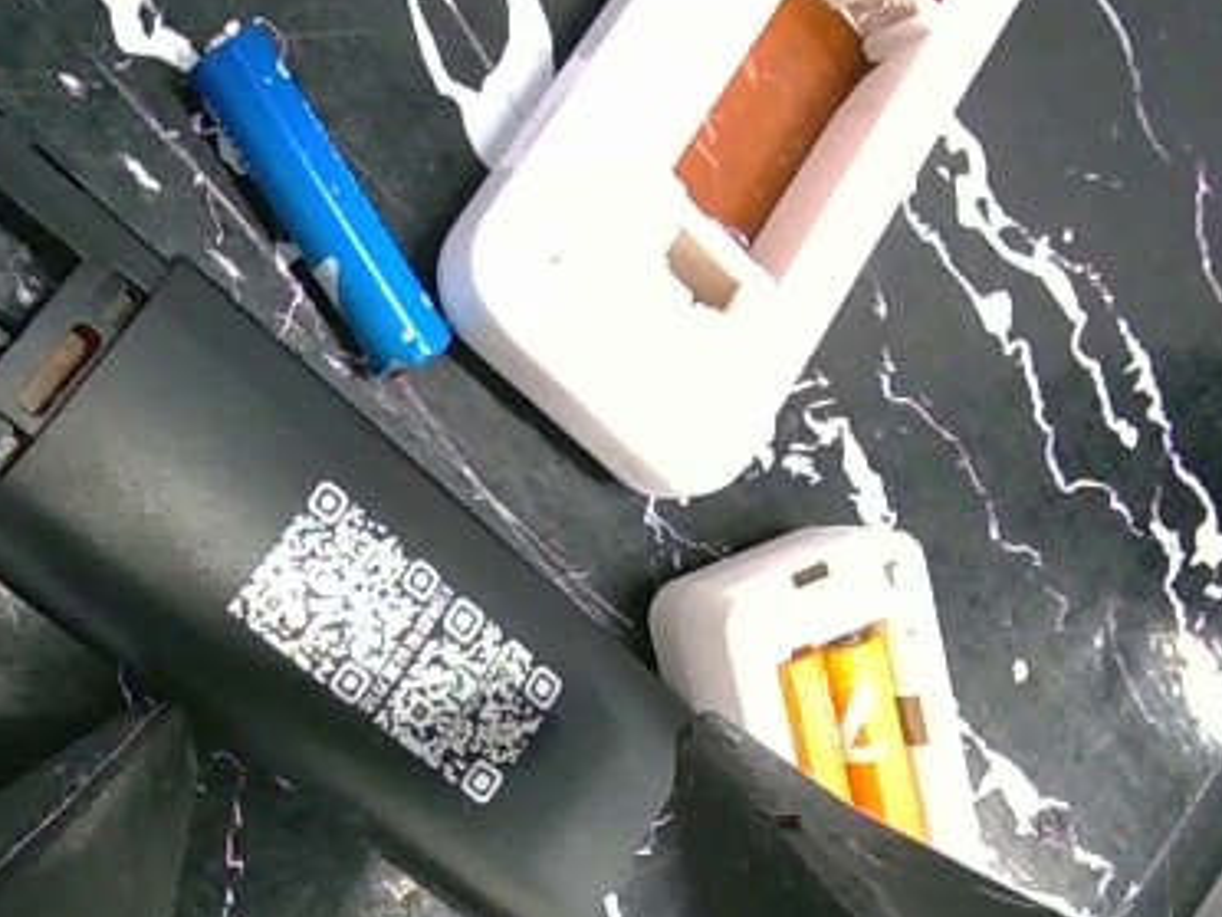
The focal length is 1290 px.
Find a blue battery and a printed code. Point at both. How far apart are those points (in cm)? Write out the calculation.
Blue battery: at (248, 87), depth: about 14.5 cm
Printed code: at (362, 616), depth: about 14.7 cm
Difference across the image: about 6.1 cm
Depth difference = 14.7 - 14.5 = 0.2 cm
Straight-line distance = sqrt(difference across the image^2 + depth difference^2) = sqrt(6.1^2 + 0.2^2) = 6.1 cm
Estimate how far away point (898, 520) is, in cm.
20.2
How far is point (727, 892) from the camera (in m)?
0.122
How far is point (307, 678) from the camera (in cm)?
14.4
